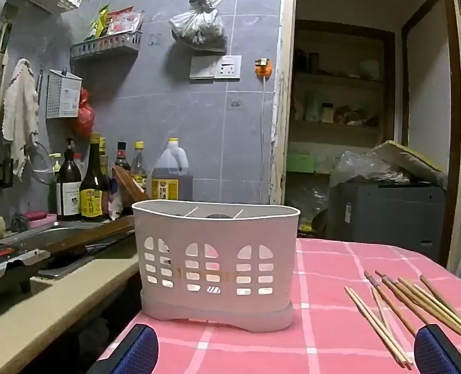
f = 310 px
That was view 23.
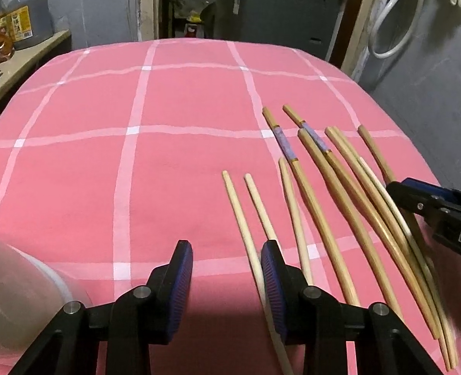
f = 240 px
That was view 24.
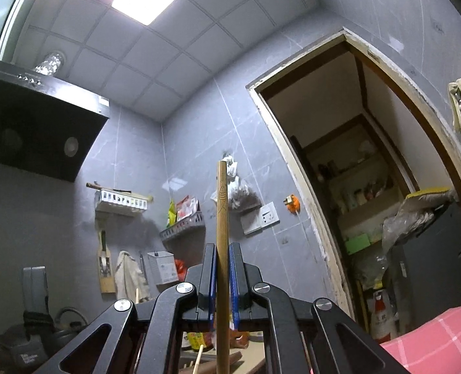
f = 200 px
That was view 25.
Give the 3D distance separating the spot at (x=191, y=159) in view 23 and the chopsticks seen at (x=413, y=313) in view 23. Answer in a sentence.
The distance is about 84.0 cm.
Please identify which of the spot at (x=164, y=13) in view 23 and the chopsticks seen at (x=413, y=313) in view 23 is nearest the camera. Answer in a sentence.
It looks like the chopsticks seen at (x=413, y=313) in view 23 is nearer.
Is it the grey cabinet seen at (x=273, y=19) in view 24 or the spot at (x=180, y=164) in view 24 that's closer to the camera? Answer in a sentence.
The spot at (x=180, y=164) in view 24 is closer.
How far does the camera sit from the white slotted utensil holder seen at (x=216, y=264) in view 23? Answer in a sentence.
It's roughly 30.6 cm from the lens.
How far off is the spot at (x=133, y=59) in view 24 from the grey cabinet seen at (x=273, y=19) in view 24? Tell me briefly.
90.5 cm or so.
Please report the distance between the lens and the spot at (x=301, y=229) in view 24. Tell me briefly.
13.7 cm from the camera.
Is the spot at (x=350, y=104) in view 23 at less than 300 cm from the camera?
yes
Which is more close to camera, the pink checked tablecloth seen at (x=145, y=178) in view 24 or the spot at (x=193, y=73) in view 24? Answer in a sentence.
The closer one is the pink checked tablecloth seen at (x=145, y=178) in view 24.
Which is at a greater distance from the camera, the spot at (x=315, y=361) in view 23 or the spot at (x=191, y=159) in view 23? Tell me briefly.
The spot at (x=191, y=159) in view 23, I'd say.
